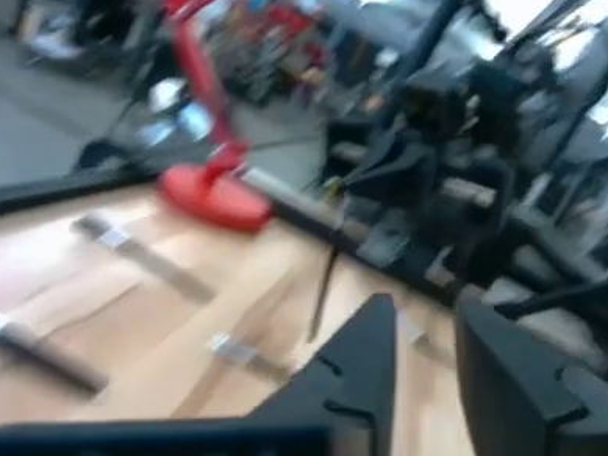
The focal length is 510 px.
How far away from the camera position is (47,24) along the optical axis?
328.6 centimetres

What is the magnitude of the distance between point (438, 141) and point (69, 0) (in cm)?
345.1

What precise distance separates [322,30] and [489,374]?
11.637 ft

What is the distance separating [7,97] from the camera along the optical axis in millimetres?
2322

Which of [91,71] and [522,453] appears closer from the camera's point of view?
[522,453]

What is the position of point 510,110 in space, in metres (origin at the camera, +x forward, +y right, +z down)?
(0.409, 0.175, -0.101)

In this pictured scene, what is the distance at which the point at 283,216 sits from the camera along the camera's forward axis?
1.831 ft

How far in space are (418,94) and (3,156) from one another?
191.0 centimetres

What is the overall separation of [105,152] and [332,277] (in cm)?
24.3

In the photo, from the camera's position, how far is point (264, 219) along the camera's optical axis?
0.527m

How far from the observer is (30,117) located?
2264 millimetres

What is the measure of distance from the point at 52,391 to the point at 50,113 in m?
2.370

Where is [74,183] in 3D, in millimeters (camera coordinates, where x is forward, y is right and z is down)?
(435, -180, -35)

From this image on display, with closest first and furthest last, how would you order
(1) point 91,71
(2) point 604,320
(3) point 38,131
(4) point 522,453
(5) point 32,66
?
(4) point 522,453 → (2) point 604,320 → (3) point 38,131 → (5) point 32,66 → (1) point 91,71

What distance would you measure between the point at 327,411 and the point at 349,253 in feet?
1.599

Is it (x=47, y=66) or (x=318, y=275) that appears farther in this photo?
(x=47, y=66)

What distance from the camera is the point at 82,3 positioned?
3.250 metres

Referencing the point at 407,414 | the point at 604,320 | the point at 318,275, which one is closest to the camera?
the point at 407,414

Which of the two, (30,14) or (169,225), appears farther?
(30,14)

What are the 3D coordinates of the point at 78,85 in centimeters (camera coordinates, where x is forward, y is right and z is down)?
(276.1, -111.9, -72.4)

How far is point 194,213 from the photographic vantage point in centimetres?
47.5

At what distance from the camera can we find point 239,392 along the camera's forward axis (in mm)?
316

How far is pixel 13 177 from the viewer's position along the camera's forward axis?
1.862 metres
